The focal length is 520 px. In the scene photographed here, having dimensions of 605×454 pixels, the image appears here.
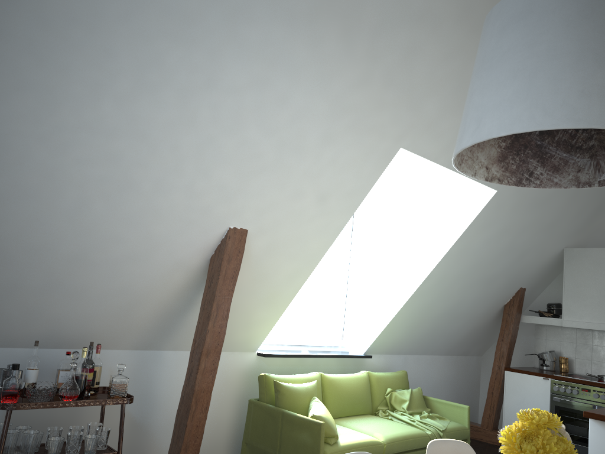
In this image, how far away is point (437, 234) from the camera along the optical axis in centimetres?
510

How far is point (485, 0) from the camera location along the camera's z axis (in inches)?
129

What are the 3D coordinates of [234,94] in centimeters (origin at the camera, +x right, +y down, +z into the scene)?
(-37, -73, 288)

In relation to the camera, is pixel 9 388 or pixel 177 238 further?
pixel 177 238

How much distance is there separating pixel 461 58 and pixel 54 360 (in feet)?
11.0

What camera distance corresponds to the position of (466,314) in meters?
6.07

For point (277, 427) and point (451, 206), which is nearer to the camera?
point (277, 427)

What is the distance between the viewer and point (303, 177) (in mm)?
3511

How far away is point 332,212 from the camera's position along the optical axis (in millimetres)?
3871

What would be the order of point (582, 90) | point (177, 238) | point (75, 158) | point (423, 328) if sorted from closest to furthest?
point (582, 90), point (75, 158), point (177, 238), point (423, 328)

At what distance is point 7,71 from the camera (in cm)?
230

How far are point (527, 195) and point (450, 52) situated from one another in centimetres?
215

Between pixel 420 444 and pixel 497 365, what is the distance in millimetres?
2384

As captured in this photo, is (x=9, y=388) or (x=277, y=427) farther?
(x=277, y=427)

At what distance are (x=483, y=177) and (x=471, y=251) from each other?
3.34 meters

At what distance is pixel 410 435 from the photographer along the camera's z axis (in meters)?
4.35

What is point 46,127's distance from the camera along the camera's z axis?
8.28 feet

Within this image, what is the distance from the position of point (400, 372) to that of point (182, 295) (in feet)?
9.09

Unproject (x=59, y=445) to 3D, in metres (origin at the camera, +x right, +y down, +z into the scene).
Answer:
(-1.39, 1.24, 2.99)

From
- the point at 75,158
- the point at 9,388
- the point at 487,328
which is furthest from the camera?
the point at 487,328

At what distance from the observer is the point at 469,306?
235 inches

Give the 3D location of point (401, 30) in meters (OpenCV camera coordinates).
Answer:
(0.59, -1.17, 3.12)

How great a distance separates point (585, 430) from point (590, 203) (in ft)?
7.82
